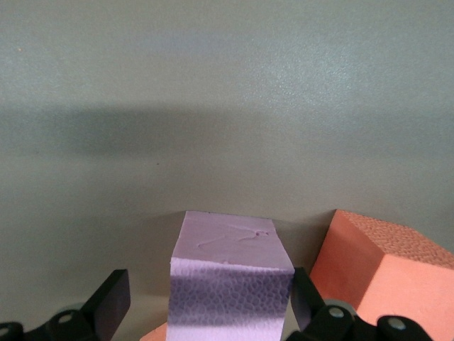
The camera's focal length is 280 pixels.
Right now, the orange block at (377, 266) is 9 centimetres from the gripper tips.
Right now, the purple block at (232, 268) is 4 centimetres from the gripper tips.
